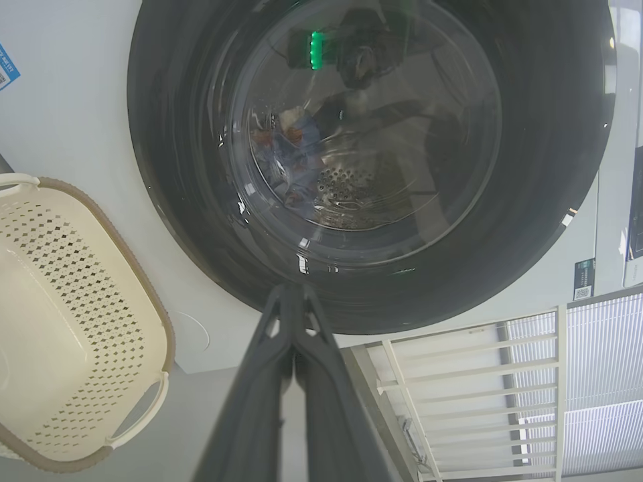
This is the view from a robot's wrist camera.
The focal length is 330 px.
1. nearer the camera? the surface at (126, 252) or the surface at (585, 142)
surface at (585, 142)
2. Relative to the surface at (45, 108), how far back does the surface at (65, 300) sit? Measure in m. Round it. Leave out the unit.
0.08
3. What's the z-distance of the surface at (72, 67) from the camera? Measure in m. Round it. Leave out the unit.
0.34
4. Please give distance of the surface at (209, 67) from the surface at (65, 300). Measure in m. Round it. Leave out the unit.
0.39
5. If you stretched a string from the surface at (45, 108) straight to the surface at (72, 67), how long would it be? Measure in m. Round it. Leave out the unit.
0.07
